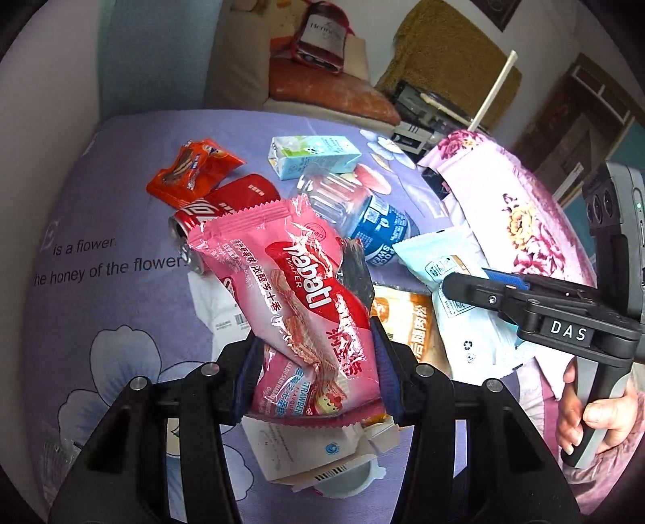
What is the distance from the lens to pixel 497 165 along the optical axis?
0.584 m

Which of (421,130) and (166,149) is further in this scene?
(421,130)

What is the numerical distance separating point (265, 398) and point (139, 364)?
0.134m

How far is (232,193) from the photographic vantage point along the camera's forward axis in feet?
0.655

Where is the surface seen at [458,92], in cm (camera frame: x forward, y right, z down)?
(131.1, 108.8, -128.2)

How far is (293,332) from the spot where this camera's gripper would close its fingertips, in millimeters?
44

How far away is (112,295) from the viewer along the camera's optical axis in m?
0.160

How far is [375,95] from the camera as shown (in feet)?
3.179

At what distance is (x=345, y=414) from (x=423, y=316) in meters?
0.132

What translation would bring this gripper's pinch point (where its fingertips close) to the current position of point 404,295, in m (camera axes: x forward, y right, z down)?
(0.081, 0.081, -0.005)

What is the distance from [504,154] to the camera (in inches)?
27.85

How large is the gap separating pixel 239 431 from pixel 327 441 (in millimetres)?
67

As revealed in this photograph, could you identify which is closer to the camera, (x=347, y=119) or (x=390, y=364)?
(x=390, y=364)

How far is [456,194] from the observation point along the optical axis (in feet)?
2.308

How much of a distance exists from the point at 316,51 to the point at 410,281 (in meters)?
1.143

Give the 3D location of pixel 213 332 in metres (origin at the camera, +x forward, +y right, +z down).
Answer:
(0.177, -0.079, 0.055)

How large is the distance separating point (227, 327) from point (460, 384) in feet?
0.538

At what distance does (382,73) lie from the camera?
1.227m

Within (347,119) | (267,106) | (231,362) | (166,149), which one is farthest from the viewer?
(347,119)

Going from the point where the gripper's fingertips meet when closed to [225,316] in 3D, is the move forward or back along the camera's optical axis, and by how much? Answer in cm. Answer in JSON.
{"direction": "forward", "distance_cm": 5.4}

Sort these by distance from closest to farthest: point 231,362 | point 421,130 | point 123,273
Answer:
point 231,362
point 123,273
point 421,130

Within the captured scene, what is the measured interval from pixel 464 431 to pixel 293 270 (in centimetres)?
26.5

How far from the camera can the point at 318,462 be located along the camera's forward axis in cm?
11.7

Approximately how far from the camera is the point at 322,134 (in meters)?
0.397

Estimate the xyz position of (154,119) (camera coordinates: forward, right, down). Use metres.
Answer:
(0.293, -0.266, -0.236)

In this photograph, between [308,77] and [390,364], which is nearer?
[390,364]

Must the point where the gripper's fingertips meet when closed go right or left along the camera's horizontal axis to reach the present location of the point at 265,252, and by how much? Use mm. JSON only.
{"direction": "left", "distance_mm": 22}
